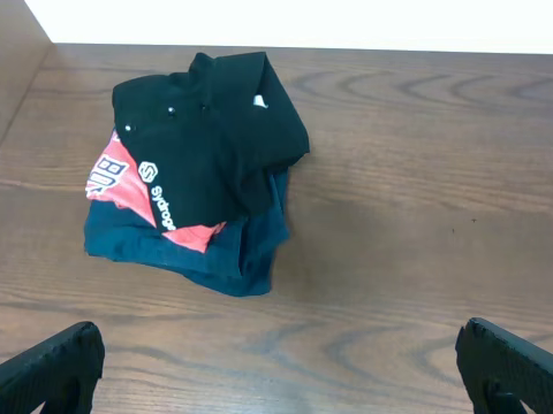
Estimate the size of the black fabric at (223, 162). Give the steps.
Actual size ~ 20.2 cm
Edge pixels: (188, 71), (245, 217)
Size in the image = sqrt((245 - 188)**2 + (217 - 71)**2) = 157 px
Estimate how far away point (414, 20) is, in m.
0.67
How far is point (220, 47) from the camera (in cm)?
75.3
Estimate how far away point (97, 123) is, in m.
0.68
